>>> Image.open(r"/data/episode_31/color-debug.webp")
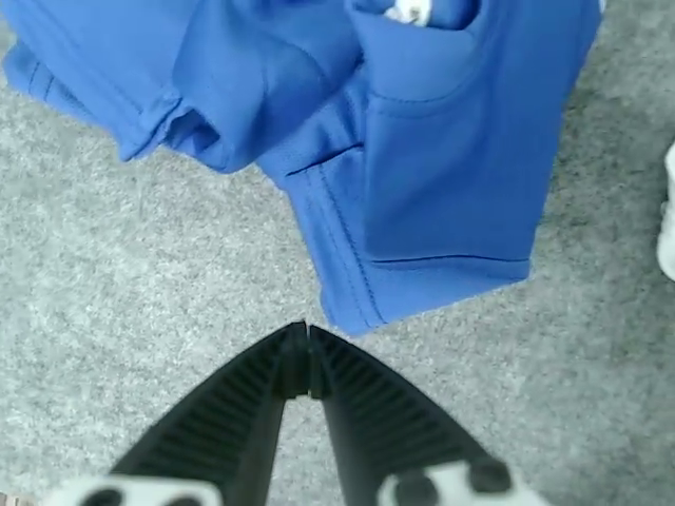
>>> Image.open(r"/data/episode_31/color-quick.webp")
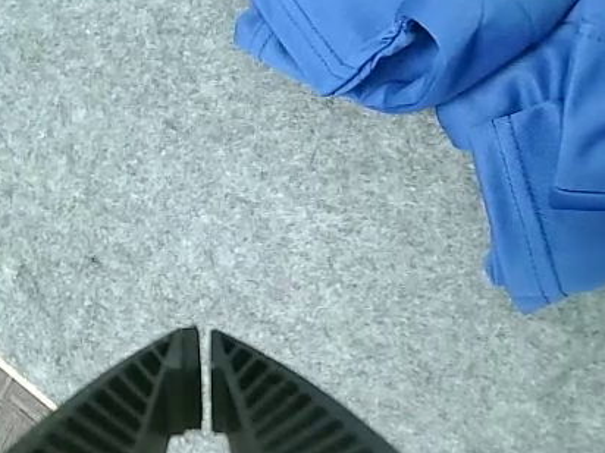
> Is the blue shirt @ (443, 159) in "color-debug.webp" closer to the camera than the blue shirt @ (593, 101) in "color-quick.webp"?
Yes
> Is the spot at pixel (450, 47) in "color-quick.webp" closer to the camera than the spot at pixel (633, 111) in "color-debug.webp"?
No
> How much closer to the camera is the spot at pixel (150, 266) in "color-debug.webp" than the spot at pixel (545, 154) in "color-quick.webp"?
46 millimeters
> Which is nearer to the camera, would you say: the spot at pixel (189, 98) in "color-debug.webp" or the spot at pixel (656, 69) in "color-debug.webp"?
The spot at pixel (189, 98) in "color-debug.webp"
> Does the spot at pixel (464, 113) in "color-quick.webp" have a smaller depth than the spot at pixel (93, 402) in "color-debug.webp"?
No
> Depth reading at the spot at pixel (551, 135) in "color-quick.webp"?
268 millimeters
